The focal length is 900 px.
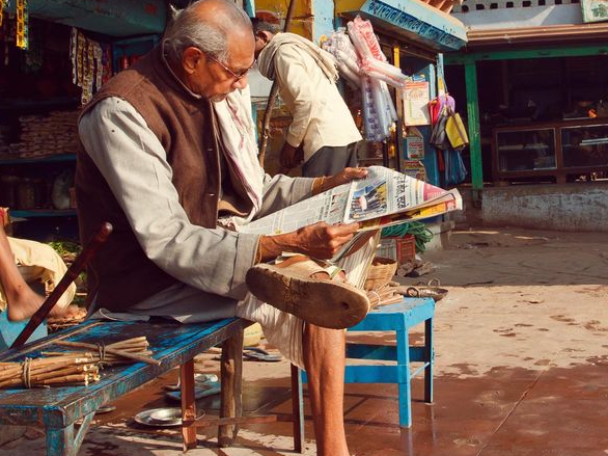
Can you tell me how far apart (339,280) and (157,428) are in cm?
180

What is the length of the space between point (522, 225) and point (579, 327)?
354 inches

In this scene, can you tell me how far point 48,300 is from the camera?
9.10ft

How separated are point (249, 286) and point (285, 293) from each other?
0.54ft

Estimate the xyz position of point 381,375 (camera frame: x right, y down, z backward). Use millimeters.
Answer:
(350, 665, -4105)

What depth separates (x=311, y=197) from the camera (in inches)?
137

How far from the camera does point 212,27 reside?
3.02 meters

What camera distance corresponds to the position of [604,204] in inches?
576

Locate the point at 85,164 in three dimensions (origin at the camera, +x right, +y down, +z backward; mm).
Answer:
(-749, -217, -3080)

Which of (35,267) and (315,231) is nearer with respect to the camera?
(315,231)

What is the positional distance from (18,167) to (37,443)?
481 cm

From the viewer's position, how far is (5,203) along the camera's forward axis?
8.43 meters

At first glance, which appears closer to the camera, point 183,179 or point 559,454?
point 183,179

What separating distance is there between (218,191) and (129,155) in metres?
0.44

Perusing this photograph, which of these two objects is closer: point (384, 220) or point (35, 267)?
point (384, 220)

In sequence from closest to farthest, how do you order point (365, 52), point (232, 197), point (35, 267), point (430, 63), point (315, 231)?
point (315, 231) < point (232, 197) < point (35, 267) < point (365, 52) < point (430, 63)

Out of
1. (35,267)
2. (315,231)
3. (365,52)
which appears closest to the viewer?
(315,231)

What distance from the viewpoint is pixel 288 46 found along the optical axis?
6.81 metres

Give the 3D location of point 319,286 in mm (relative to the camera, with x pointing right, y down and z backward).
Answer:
(43, 165, -2579)

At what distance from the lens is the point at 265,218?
343 centimetres

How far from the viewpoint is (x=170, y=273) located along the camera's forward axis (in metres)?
2.88

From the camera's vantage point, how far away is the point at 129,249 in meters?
3.06

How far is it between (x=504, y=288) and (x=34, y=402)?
6.68 meters
